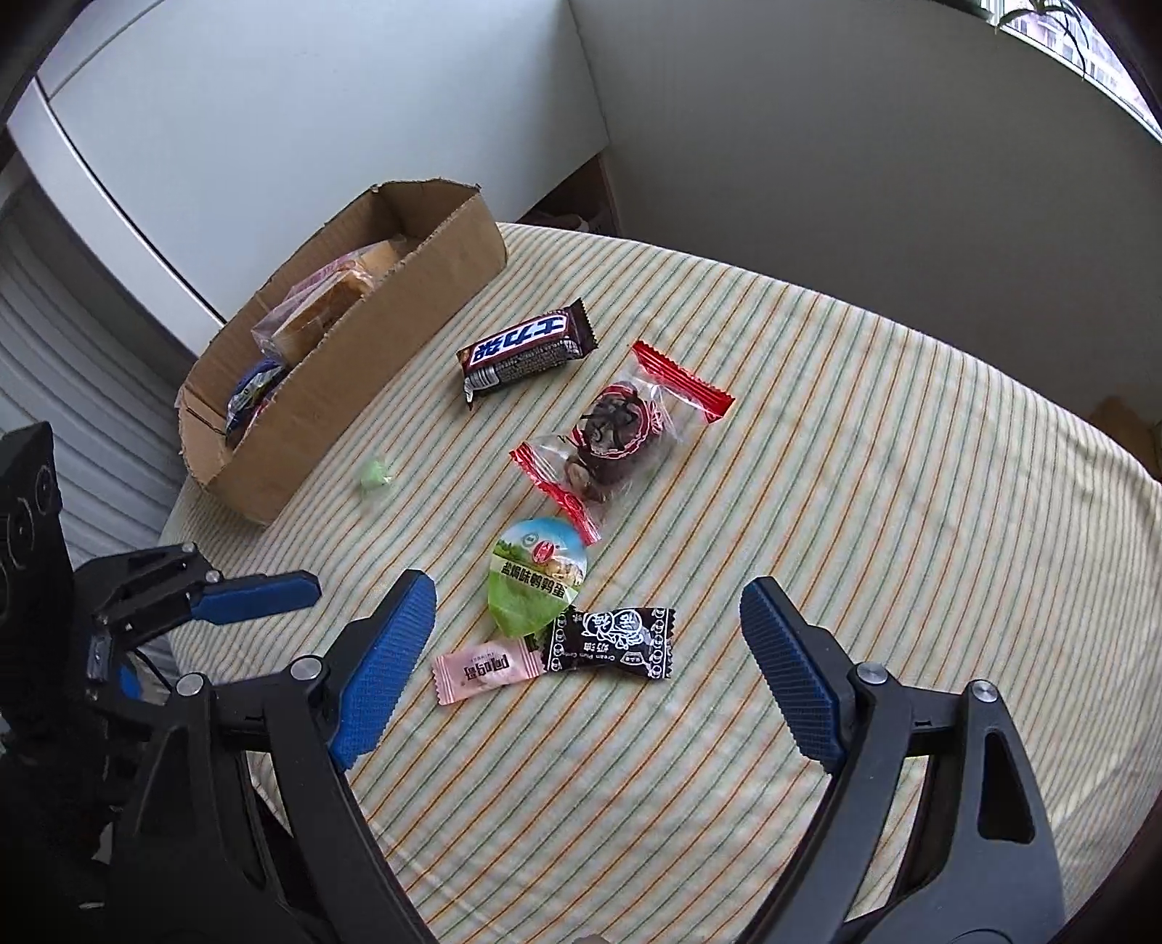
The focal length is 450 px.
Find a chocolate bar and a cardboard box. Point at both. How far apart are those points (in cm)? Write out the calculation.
Chocolate bar: at (550, 339), depth ≈ 22.1 cm
Cardboard box: at (364, 348), depth ≈ 23.4 cm
Difference in the image plane ≈ 11.1 cm
Depth difference = 23.4 − 22.1 = 1.3 cm
Total distance = √(difference in the image plane² + depth difference²) = √(11.1² + 1.3²) = 11.2 cm
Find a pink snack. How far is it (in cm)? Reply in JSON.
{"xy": [494, 664], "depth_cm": 16.6}
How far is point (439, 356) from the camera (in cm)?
26.5
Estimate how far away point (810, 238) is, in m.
0.563
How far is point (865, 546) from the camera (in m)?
0.155
